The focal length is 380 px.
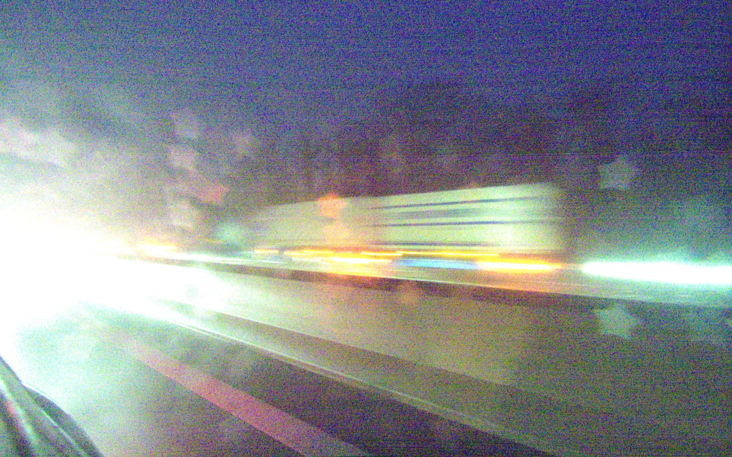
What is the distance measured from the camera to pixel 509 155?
15194 mm

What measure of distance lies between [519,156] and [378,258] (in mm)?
8444

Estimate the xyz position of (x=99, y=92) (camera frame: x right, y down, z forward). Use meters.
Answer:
(-0.77, -0.39, 1.12)

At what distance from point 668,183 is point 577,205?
29110 millimetres

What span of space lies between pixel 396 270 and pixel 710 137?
79.4 metres

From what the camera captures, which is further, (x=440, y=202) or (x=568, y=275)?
(x=440, y=202)

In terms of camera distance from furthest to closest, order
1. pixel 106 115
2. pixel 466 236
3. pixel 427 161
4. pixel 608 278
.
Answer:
pixel 427 161
pixel 608 278
pixel 466 236
pixel 106 115

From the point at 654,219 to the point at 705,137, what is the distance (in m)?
39.5

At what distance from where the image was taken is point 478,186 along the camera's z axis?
1623 cm

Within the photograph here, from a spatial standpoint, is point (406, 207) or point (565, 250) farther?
point (406, 207)

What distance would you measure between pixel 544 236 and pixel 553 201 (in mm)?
1329

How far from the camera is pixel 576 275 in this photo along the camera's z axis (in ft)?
46.1

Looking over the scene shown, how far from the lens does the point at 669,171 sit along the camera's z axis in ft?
114

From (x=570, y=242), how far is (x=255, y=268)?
37.5ft

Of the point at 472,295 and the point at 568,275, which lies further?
the point at 472,295

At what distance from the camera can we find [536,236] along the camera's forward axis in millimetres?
14694

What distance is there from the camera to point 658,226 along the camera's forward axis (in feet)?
119

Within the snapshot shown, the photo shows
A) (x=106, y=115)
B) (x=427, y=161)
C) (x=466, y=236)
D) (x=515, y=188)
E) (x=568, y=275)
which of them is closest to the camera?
(x=106, y=115)

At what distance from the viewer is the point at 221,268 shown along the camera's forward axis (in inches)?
309

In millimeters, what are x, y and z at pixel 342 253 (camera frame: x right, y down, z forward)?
(-980, 1448, 21267)

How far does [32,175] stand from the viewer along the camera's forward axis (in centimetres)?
405

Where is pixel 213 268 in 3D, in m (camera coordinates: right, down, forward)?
(-2.96, 0.81, 7.67)

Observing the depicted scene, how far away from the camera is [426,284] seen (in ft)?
57.2
